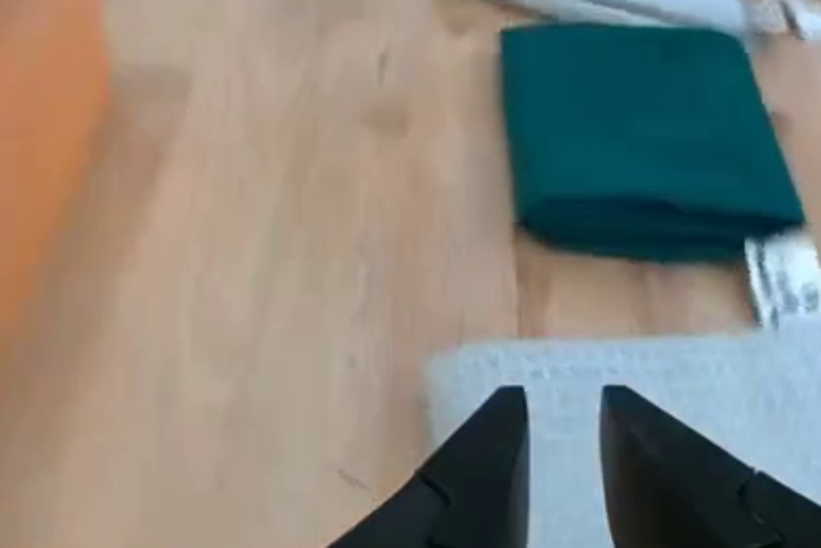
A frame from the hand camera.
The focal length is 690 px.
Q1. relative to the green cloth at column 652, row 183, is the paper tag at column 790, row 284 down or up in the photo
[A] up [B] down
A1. [B]

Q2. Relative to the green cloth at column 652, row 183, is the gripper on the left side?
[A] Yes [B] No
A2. [A]

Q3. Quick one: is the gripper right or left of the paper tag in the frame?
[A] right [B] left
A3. [B]

